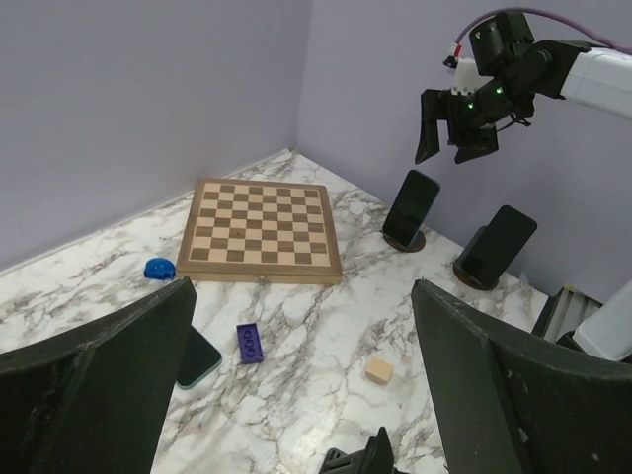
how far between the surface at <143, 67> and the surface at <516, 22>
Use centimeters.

My estimate is 57.2 cm.

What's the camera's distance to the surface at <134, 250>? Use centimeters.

70.2 cm.

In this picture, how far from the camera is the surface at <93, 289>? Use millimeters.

The camera is 624 mm from the surface at <93, 289>.

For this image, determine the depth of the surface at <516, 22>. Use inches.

It's roughly 19.9 in from the lens.

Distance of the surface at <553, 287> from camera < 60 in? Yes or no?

Yes.

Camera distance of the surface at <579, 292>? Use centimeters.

78.6 cm or so.

